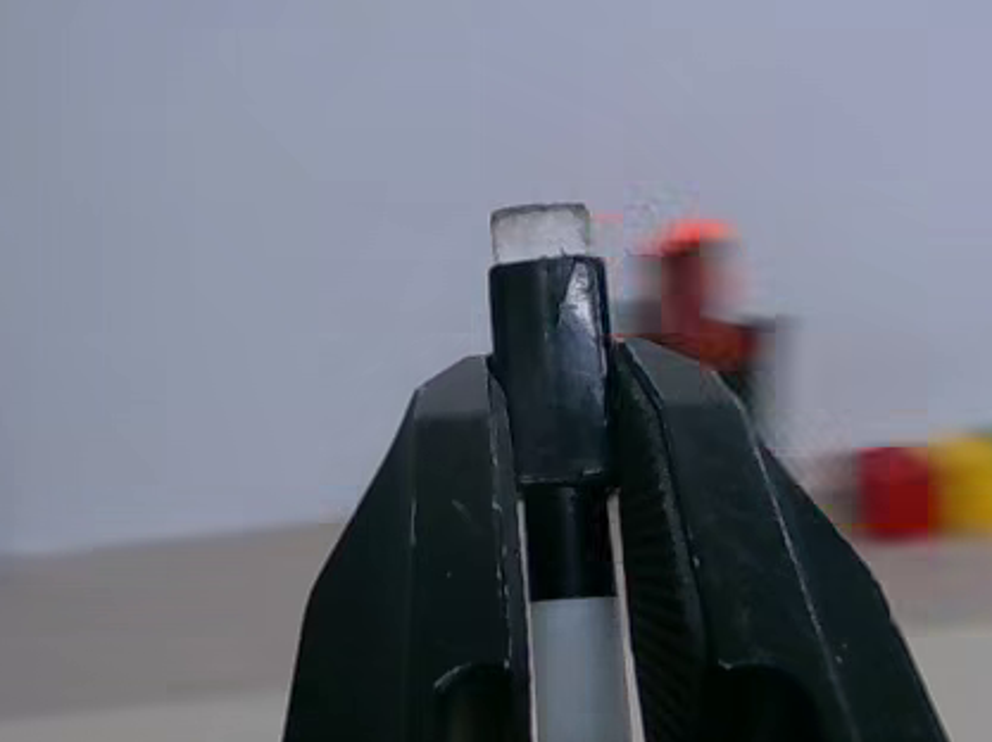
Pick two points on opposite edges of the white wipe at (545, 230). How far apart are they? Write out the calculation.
Real size ~ 1.0 cm
Edges: (494, 237), (588, 225)
Apparent size = sqrt((588 - 494)**2 + (237 - 225)**2) = 95 px
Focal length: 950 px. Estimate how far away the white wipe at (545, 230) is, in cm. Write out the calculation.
Depth = focal length * real size / apparent size = 950 * 1.0 / 95 = 10.0 cm
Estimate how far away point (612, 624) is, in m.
0.09
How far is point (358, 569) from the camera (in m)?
0.07
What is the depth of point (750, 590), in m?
0.06
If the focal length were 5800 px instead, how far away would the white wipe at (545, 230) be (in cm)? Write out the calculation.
Depth = focal length * real size / apparent size = 5800 * 1.0 / 95 = 61.1 cm
